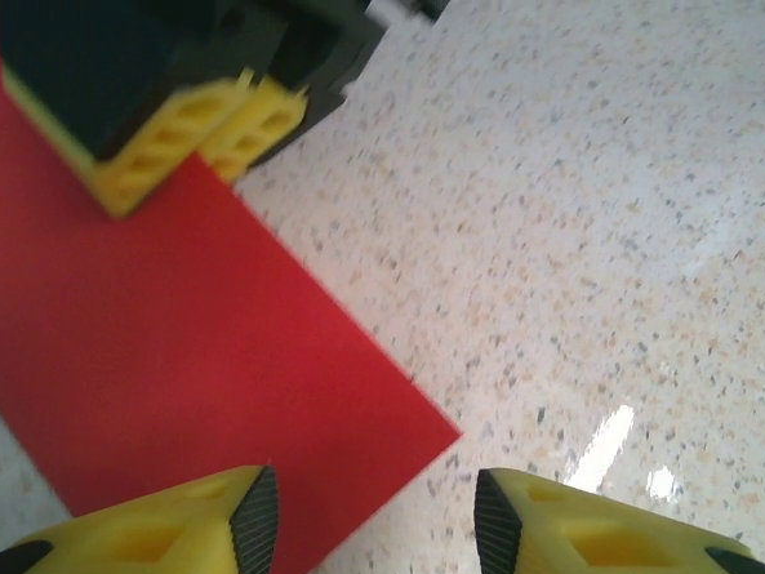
In this image, the red sheet near <155, 351> sits on the gripper's left.
In the wrist view, the vertical jog that puts the tool tip in line with the red sheet near <155, 351> is 1 millimetre up.
Measured along the approach axis, the fingertips are short of the red sheet near <155, 351> by 47 millimetres.
